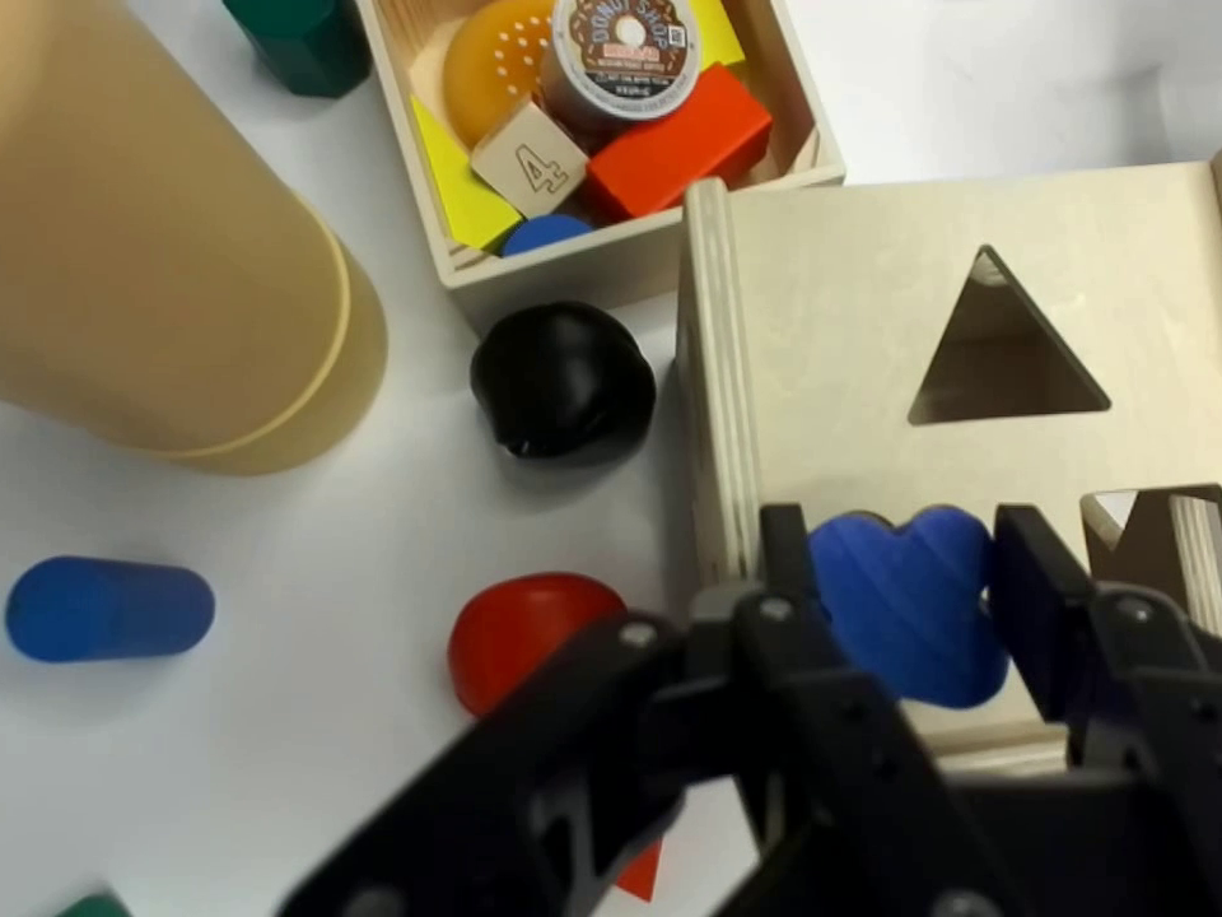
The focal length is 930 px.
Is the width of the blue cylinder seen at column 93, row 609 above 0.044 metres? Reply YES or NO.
NO

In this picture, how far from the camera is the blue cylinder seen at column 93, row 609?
around 0.256 metres

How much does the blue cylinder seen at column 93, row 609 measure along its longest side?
around 0.065 metres

